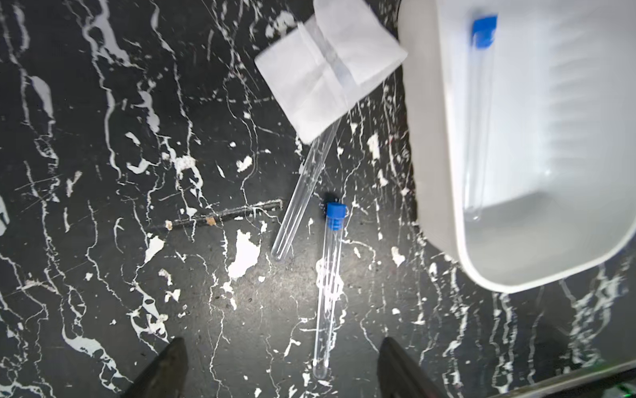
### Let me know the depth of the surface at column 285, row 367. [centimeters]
25.4 cm, roughly.

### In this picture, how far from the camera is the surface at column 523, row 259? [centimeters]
It's roughly 24.7 cm from the lens.

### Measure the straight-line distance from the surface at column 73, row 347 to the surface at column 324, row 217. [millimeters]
approx 236 mm

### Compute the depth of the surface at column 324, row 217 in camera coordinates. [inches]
9.4 in from the camera.

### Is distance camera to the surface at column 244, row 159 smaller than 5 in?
no

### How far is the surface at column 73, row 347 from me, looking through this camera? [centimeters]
The depth is 19.8 cm.

